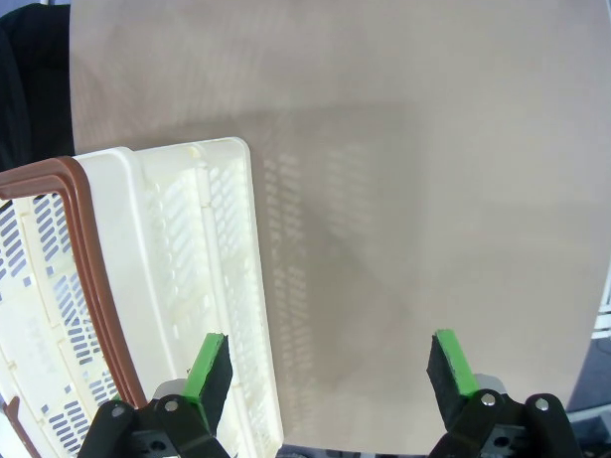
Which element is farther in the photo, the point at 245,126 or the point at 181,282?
the point at 245,126

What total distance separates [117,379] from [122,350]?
0.065ft

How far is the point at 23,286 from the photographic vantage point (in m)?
0.301

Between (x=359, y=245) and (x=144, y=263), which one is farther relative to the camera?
(x=359, y=245)

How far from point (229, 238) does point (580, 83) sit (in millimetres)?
342

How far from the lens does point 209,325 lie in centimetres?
25.7

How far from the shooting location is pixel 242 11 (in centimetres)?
28.9

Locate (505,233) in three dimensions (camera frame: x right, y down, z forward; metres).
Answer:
(0.179, 0.004, 0.289)

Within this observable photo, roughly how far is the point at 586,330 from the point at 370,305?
245 millimetres

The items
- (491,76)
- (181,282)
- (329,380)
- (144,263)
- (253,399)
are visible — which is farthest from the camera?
(329,380)

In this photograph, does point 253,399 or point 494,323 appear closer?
point 494,323

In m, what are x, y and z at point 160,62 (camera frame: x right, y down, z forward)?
(-0.147, -0.170, 0.319)

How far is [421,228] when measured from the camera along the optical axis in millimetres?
306

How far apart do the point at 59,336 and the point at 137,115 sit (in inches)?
10.72

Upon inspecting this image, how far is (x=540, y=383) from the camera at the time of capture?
1.038 ft

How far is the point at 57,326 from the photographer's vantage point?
34.3 cm

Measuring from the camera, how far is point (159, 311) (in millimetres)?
188

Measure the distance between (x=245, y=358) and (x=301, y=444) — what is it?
19.2 cm

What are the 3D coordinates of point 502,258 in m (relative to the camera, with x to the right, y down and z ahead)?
(0.180, 0.026, 0.295)

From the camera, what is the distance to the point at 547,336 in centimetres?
30.2

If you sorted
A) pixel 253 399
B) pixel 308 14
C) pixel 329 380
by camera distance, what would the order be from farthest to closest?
pixel 329 380 → pixel 253 399 → pixel 308 14

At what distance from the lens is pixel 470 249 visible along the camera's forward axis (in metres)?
0.301

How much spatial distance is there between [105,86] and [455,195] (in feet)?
1.246
